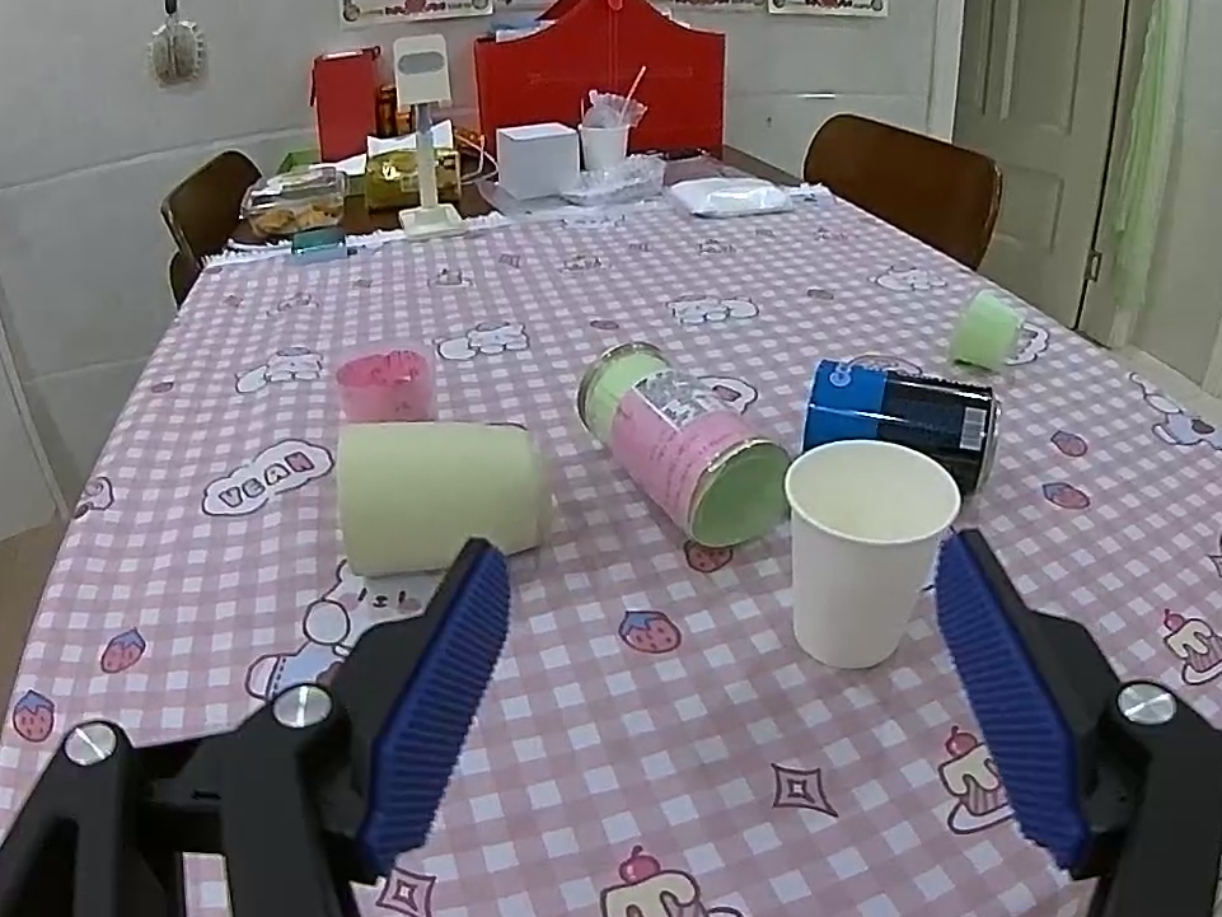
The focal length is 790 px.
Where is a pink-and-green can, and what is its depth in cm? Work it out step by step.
Pixel: (682, 445)
Opposite edges: (645, 491), (724, 400)
Span in pixels = √((724 − 645)² + (491 − 400)²) = 121 px
Actual span ≈ 6.5 cm
Depth = focal length × actual span / span in pixels = 790 × 6.5 / 121 = 42.4 cm
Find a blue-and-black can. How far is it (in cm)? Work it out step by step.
Pixel: (904, 416)
Opposite edges: (807, 403), (993, 445)
Span in pixels = √((993 − 807)² + (445 − 403)²) = 191 px
Actual span ≈ 11.1 cm
Depth = focal length × actual span / span in pixels = 790 × 11.1 / 191 = 45.9 cm
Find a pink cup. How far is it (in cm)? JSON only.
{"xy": [385, 384], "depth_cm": 42.7}
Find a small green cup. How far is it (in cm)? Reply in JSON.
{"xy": [987, 331], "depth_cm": 58.7}
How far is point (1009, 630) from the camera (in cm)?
8.9
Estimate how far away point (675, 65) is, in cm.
125.6
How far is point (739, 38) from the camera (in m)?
1.49
